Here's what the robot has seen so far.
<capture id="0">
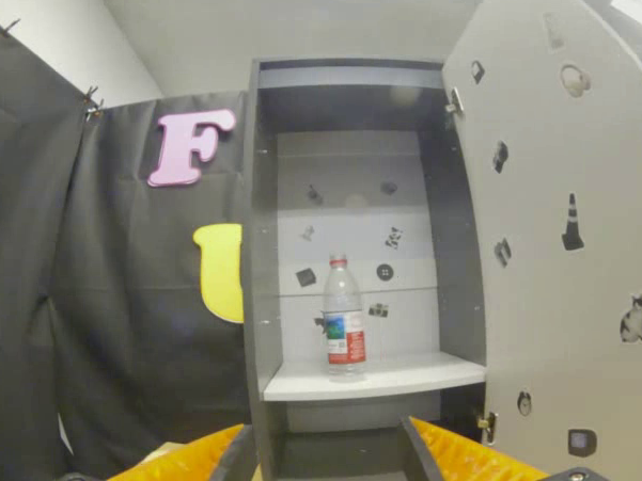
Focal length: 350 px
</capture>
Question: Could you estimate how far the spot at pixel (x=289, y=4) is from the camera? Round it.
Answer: 177 cm

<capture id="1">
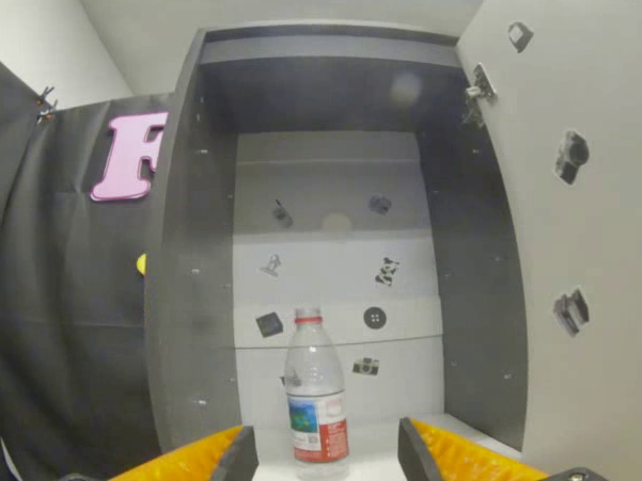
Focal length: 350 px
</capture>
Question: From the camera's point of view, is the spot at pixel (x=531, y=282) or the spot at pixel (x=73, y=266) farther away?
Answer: the spot at pixel (x=73, y=266)

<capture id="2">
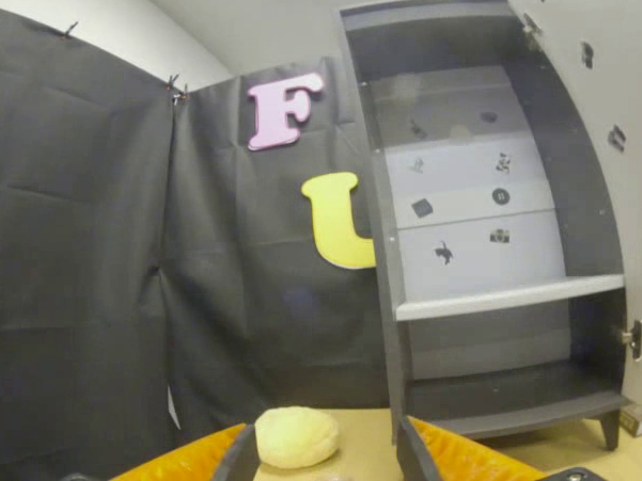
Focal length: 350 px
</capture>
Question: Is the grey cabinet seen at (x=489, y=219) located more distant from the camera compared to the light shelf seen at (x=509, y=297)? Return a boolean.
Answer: true

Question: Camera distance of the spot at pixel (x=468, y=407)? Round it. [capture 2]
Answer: 50 cm

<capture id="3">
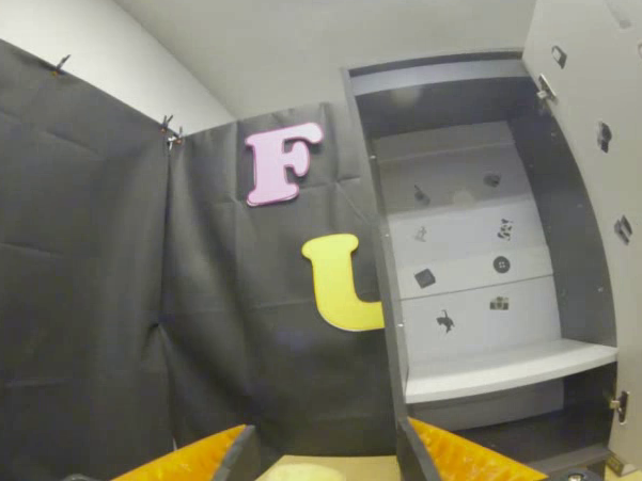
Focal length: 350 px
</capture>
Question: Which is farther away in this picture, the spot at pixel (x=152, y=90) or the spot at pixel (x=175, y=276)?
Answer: the spot at pixel (x=152, y=90)

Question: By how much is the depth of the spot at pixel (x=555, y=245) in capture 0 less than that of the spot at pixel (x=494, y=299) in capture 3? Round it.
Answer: 40 cm

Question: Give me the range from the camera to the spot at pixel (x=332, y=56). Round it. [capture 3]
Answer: 231 cm

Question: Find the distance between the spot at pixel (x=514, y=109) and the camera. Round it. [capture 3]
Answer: 68 cm

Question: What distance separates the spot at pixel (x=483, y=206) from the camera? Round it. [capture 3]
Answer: 76 cm

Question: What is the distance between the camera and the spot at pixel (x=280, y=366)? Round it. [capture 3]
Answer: 97 cm

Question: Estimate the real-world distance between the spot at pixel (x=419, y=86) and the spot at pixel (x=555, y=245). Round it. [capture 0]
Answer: 46 cm

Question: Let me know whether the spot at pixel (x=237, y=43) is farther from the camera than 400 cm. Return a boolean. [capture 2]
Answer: false

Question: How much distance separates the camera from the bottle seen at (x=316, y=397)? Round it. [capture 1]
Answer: 32 cm

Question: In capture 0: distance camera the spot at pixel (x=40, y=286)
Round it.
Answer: 81 cm

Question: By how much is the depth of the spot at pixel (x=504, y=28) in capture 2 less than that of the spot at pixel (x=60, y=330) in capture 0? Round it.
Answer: 31 cm

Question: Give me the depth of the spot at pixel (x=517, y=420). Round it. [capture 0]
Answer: 34 cm

